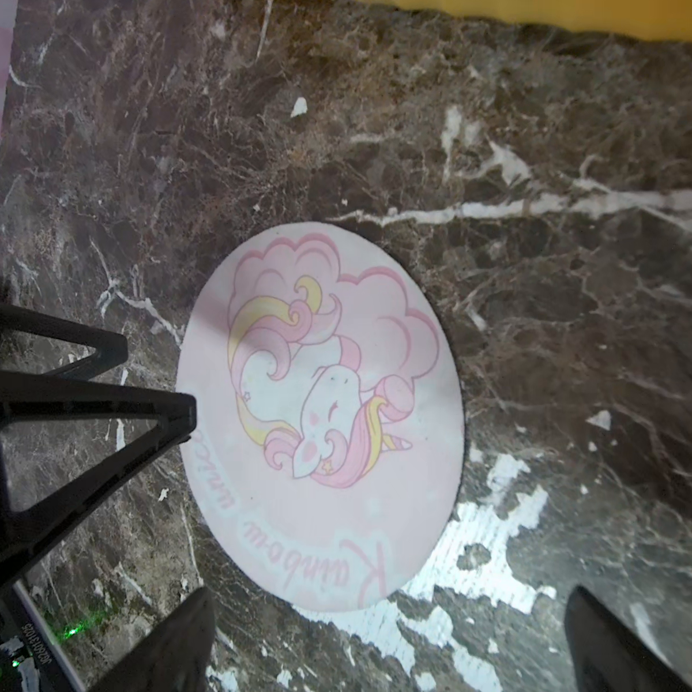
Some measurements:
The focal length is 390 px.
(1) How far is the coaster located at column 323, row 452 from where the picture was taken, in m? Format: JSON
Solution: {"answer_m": 0.190}
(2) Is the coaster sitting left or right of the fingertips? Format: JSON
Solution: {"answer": "left"}
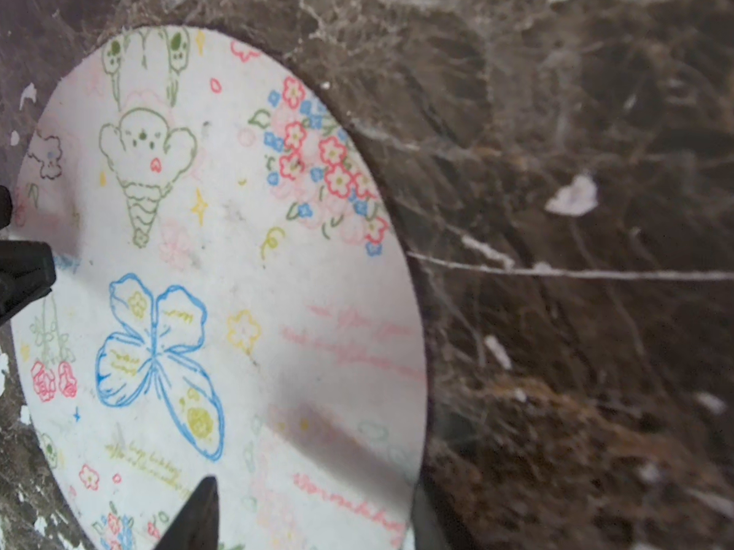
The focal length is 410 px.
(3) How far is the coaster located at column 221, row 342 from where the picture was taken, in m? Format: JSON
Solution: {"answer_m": 0.121}
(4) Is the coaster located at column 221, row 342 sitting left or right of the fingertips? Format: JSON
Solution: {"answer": "left"}
